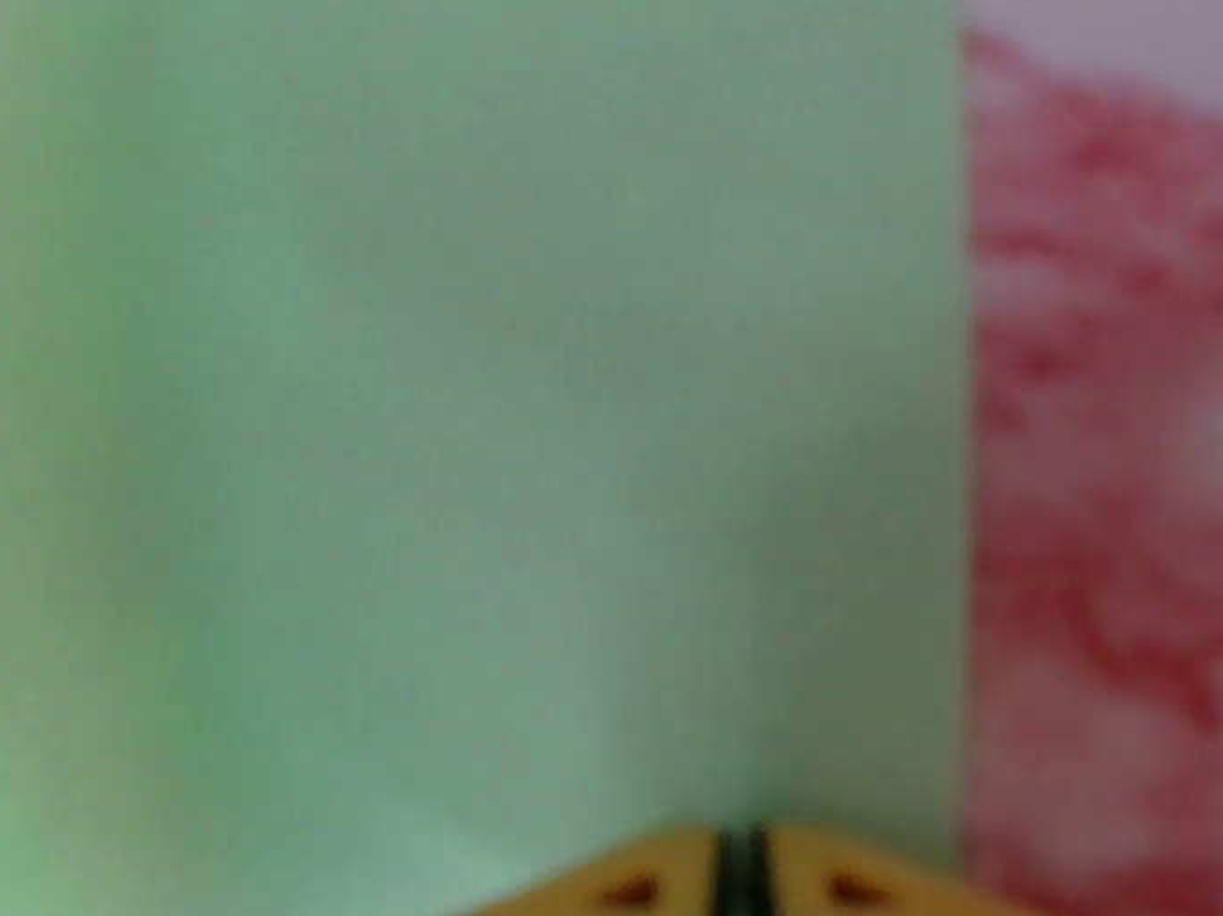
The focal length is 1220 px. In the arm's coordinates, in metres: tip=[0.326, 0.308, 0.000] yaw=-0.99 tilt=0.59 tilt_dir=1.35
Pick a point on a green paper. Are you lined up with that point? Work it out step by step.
Green paper: at (318, 148)
Where the gripper would land: (795, 887)
Offset right in the image ≈ -0.045 m
Offset up in the image ≈ 0.062 m
Image right, in the arm's axes = (cos(yaw), sin(yaw)) = (cos(-0.99), sin(-0.99)) = (0.549, -0.836)
Image up, in the arm's axes = (-sin(yaw), cos(yaw)) = (0.836, 0.549)
Move = offset right · image right + offset up · image up = -0.045 · (0.549, -0.836) + 0.062 · (0.836, 0.549) = (0.027, 0.072) m
New position = tip + move = (0.326, 0.308) + (0.027, 0.072) = (0.353, 0.380) m
Distance to move = √(0.027² + 0.072²) = 0.077 m
Lined up (within 0.02 m)? 0.077 ≥ 0.02, so no
